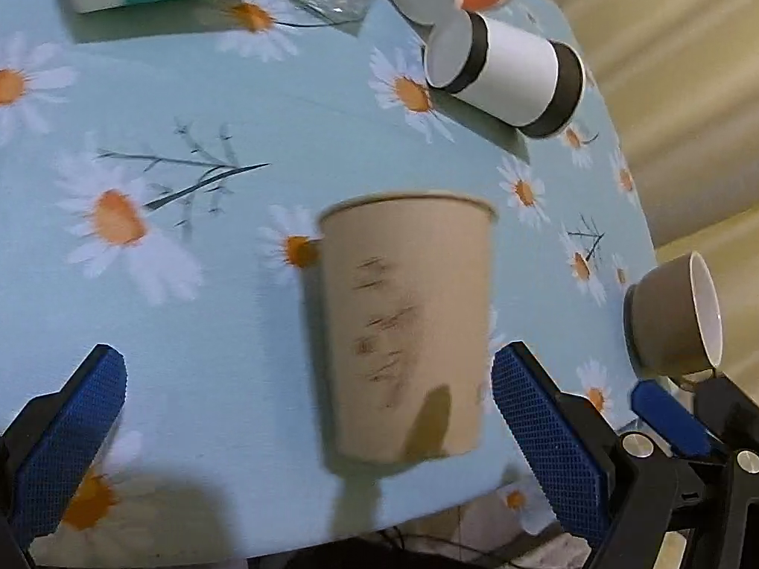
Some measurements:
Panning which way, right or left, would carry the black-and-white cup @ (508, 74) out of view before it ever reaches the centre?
left
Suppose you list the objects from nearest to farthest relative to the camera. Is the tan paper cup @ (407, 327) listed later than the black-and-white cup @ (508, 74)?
no
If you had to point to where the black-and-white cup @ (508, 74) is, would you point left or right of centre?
right
